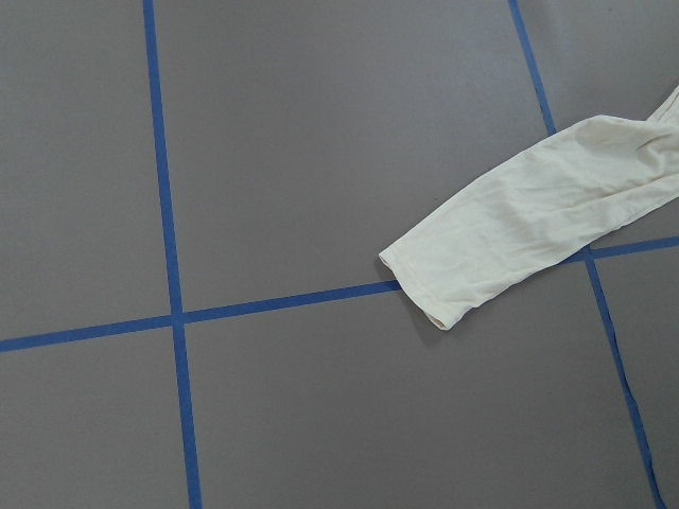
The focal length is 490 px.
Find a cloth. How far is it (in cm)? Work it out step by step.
Pixel: (590, 179)
Opposite edges: (518, 154), (575, 252)
Apparent size = √((575 − 518)² + (252 − 154)²) = 113 px
True size ≈ 11.4 cm
Distance = focal length × true size / apparent size = 490 × 11.4 / 113 = 49.4 cm
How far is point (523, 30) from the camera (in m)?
0.552
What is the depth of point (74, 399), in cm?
40.6
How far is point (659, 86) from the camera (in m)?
0.555
